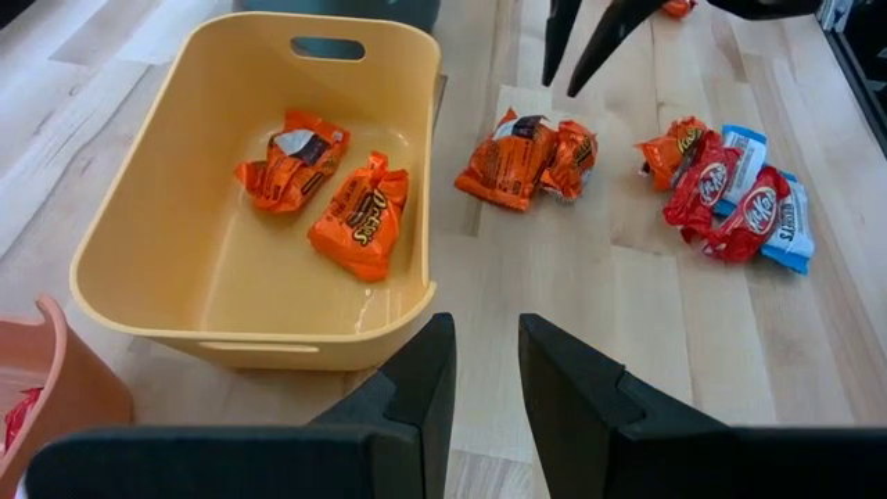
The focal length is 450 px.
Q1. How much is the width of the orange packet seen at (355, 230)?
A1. Side to side, the width of the orange packet seen at (355, 230) is about 0.045 m.

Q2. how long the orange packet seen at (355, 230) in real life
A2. The maximum extent of the orange packet seen at (355, 230) is roughly 0.067 m.

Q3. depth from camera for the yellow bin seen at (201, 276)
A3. In this image, the depth of the yellow bin seen at (201, 276) is roughly 0.252 m.

